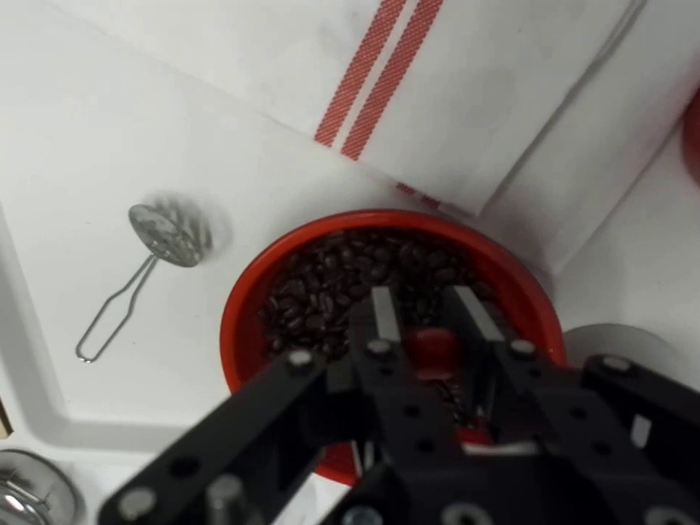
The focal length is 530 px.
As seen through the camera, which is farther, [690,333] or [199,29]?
[690,333]

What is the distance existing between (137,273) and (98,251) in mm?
27

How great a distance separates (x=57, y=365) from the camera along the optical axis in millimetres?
364

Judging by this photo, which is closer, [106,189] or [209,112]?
[209,112]

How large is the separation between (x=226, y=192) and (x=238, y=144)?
0.092ft

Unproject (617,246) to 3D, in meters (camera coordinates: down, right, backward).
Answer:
(-0.008, 0.133, -0.276)

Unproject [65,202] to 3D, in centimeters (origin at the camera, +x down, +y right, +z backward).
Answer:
(-3.6, -16.9, -30.7)

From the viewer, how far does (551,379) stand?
0.379 ft

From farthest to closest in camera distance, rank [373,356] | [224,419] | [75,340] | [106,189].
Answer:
[75,340] > [106,189] > [373,356] > [224,419]

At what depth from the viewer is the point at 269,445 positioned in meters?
0.102

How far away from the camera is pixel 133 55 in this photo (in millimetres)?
265

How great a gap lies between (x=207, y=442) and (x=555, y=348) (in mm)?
180

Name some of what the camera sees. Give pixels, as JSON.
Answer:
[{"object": "silvery wire-handled strainer", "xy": [167, 235]}]

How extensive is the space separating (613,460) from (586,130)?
0.638ft

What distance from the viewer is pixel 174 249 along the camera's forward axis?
304mm

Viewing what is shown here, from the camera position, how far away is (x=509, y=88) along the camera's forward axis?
0.242 m

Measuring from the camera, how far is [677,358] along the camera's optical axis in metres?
0.291

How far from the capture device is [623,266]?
11.03 inches
